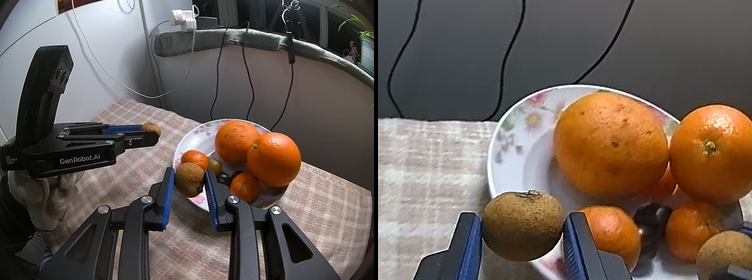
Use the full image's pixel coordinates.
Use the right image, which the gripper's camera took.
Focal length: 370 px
<question>What width must the gripper clear to close on the small brown fruit located at (523,225) (millimetres)? No need to be exact.</question>
<answer>25</answer>
<question>At what distance from the camera does the dark round fruit located at (651,216) appear (millimetres)? No need to be exact.</question>
<answer>218</answer>
<question>Measure the straight-line distance from the dark round fruit located at (651,216) to the floral plate located at (515,150). In millimetres, please. No need to be exact.</question>
<answer>95</answer>
